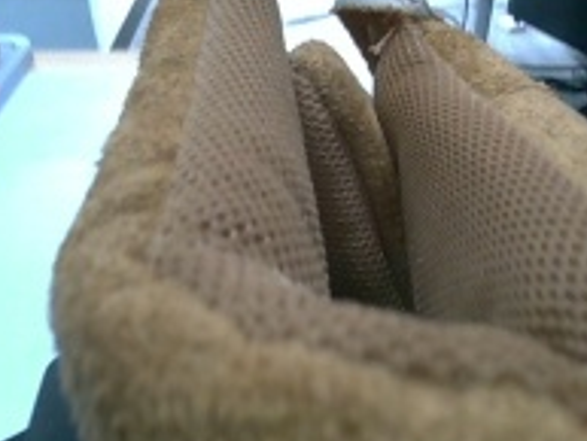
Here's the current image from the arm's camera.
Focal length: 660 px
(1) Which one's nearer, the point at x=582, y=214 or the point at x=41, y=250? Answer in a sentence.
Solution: Pretty sure it's the point at x=582, y=214.
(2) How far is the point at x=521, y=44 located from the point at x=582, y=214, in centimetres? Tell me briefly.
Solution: Just about 184.5 centimeters.
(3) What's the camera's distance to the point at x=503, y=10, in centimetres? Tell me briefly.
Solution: About 188.5 centimeters.
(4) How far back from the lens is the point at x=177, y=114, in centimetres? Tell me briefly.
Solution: Estimated at 7.2 centimeters.
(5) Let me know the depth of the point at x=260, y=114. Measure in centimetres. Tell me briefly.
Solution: Roughly 7.3 centimeters.
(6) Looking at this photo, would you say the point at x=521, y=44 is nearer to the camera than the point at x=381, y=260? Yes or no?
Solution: No
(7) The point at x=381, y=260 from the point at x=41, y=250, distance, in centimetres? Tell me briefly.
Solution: ~22.6 centimeters
